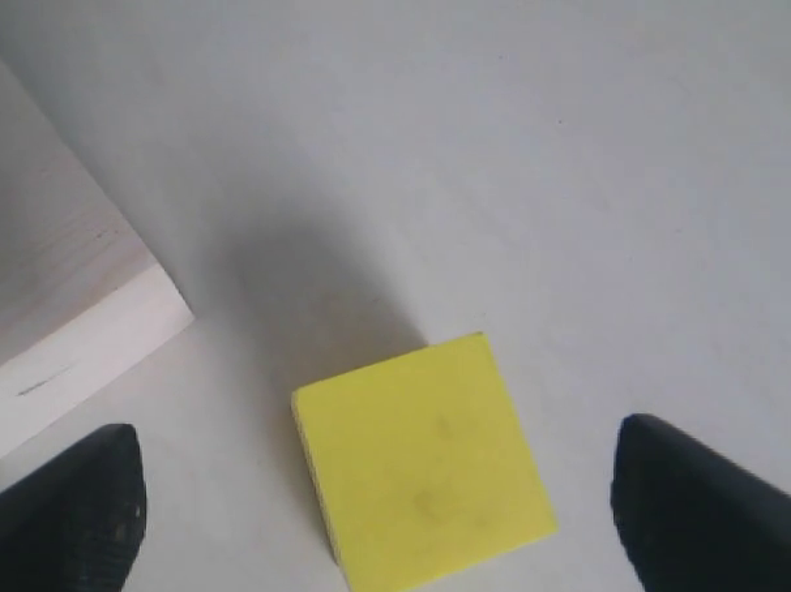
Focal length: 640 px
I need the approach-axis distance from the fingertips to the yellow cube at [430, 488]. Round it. Still 5 centimeters.
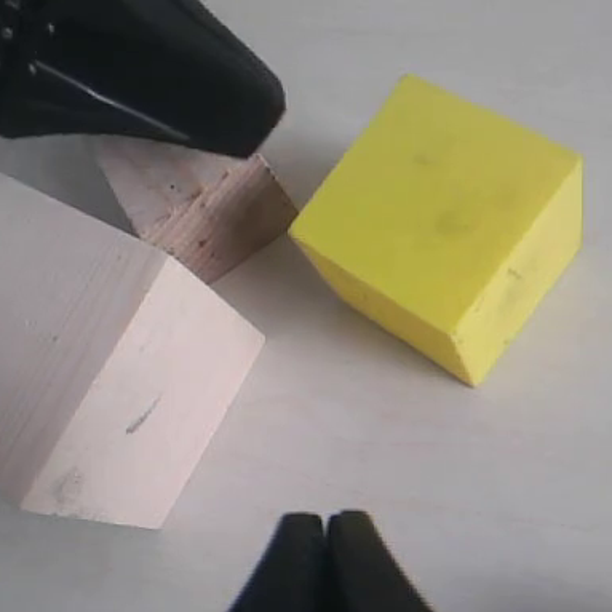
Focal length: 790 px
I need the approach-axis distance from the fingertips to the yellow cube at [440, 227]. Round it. Still 11 centimeters.
